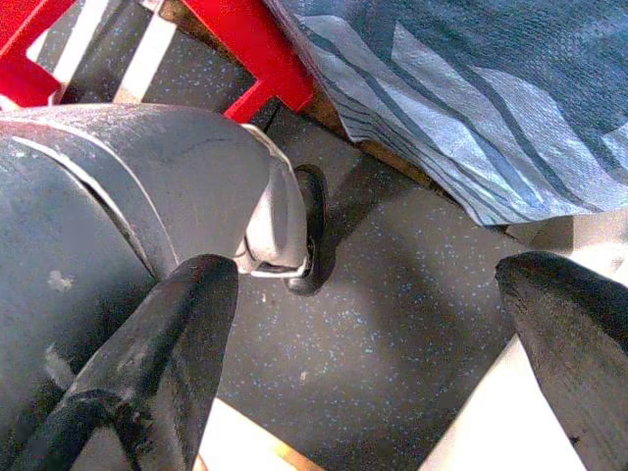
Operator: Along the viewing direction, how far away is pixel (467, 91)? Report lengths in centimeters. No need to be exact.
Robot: Around 25 cm
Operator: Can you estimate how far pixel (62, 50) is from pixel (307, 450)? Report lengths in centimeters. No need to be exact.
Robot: Around 80 cm
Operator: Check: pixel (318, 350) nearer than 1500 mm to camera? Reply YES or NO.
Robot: YES
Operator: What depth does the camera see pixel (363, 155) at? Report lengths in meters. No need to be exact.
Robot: Around 0.61 m
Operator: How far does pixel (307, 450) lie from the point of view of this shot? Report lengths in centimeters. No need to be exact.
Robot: Around 66 cm
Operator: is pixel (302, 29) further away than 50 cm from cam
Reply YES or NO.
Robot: NO
